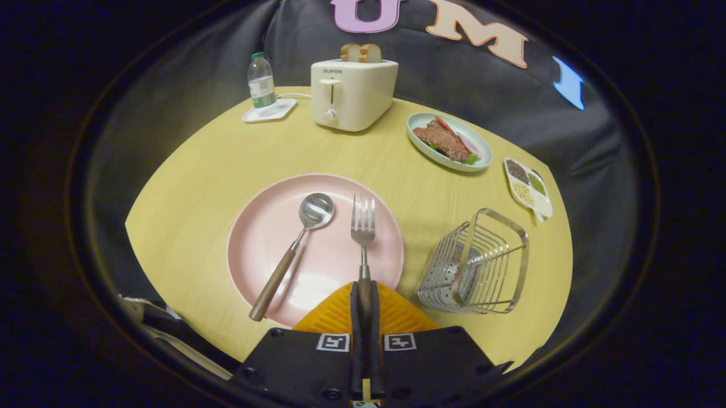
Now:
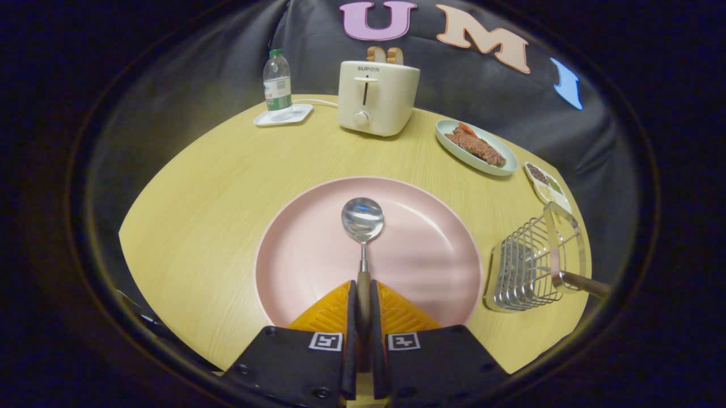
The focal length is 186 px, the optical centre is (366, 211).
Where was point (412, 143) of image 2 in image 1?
[379, 138]
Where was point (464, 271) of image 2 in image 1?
[392, 264]
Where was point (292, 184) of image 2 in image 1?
[264, 180]
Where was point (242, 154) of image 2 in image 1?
[229, 152]
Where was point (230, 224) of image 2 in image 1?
[217, 214]
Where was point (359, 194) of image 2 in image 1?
[316, 189]
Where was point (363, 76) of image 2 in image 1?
[329, 78]
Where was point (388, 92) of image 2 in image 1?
[352, 92]
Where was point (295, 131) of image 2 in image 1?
[276, 127]
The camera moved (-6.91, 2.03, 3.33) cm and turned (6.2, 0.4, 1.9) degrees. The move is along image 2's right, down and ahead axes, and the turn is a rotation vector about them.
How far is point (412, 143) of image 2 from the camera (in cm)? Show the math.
Match in image 1: (379, 138)
Lens distortion: too large to triangulate
Depth by eye ≈ 33.2 cm
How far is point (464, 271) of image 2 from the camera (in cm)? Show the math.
Match in image 1: (392, 264)
Lens distortion: too large to triangulate
Depth by eye ≈ 16.1 cm
